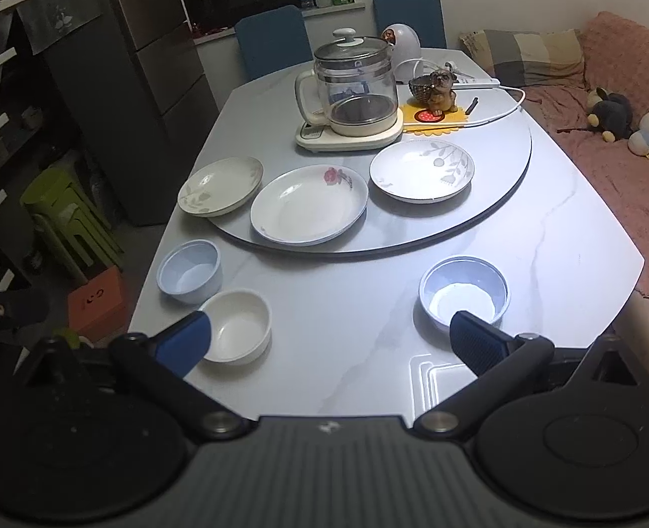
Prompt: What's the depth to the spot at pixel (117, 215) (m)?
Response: 2.15m

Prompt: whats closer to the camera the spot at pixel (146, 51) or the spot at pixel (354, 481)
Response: The spot at pixel (354, 481)

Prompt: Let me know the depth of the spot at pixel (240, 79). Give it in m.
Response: 1.96m

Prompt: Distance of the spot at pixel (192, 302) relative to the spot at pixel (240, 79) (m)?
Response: 1.80m

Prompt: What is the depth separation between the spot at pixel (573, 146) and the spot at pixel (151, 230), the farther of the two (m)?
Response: 0.89m

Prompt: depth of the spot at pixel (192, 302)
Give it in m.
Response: 0.59m

